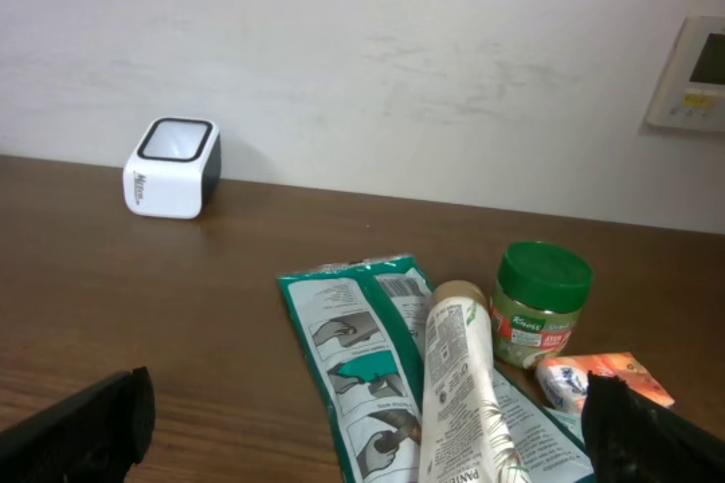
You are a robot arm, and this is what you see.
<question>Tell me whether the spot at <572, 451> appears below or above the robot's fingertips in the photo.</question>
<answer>below</answer>
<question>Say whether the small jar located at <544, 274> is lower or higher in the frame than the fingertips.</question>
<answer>higher</answer>
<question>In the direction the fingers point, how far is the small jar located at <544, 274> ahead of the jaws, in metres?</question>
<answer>0.204</answer>
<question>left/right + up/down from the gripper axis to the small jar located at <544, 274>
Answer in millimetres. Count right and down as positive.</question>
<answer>[133, 81]</answer>
